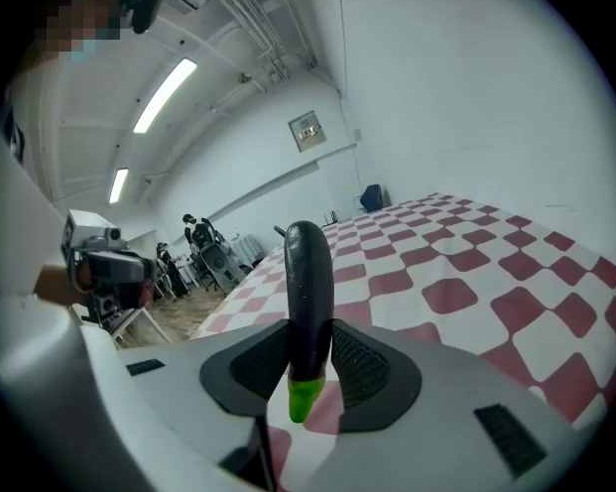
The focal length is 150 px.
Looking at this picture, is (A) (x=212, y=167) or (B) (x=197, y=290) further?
(B) (x=197, y=290)

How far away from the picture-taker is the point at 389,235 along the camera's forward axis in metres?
0.461

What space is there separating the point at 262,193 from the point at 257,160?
61.6 centimetres

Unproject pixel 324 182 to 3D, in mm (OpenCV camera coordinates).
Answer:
(274, -1051, 2331)

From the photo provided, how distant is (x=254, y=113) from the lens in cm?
201.2

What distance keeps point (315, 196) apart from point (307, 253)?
8.400 ft

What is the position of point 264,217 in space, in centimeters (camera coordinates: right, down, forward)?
(-85.6, -55.4, 284.6)

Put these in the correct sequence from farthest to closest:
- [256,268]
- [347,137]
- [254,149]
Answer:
[254,149]
[347,137]
[256,268]

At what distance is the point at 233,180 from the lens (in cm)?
258.6

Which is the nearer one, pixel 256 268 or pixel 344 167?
pixel 256 268

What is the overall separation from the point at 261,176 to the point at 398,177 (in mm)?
2205

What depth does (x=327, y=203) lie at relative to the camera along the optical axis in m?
2.507

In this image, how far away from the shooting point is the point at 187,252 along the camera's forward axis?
364.9 centimetres

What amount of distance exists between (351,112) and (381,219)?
1912mm

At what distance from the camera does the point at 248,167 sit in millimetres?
2442

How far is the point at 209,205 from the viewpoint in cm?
290.8

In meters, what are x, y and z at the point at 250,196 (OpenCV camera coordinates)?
(-1.117, -0.952, 2.728)

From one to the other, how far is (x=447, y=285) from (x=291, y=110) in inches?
113.74

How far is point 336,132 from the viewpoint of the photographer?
77.09 inches

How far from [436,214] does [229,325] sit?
765mm

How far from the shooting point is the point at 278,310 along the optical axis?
1.092 ft

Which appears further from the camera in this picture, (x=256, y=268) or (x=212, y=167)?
(x=212, y=167)

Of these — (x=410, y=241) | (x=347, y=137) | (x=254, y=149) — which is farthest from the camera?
(x=254, y=149)
